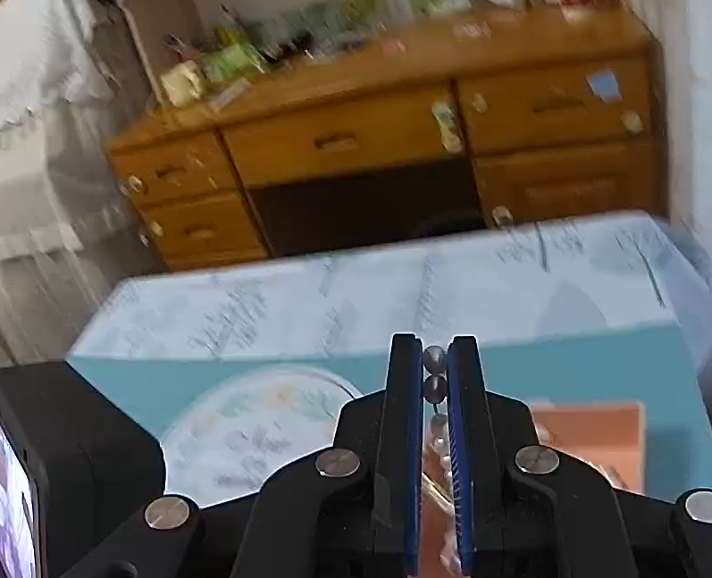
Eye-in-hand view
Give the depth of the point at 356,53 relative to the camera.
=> around 115.2 cm
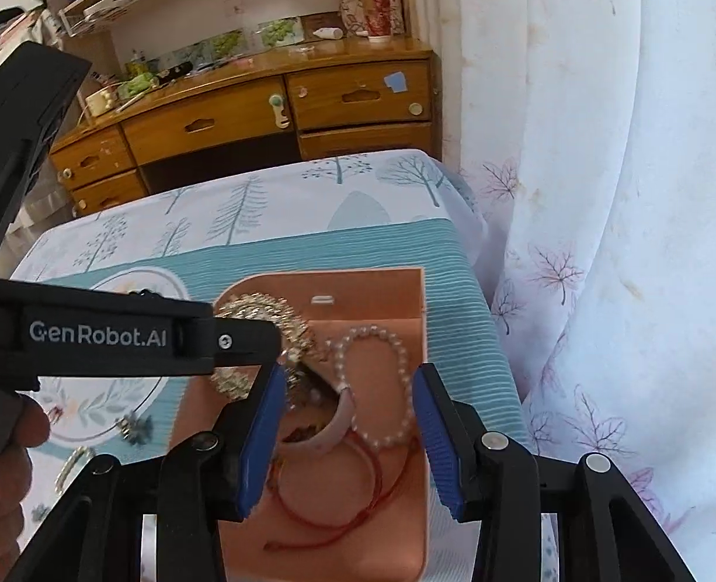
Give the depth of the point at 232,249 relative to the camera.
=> around 31.5 cm
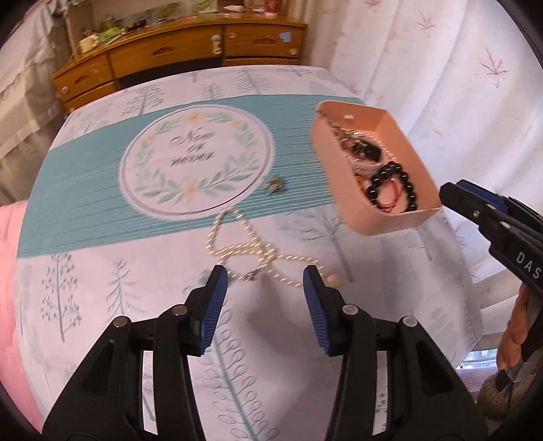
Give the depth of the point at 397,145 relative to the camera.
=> around 24.3 cm
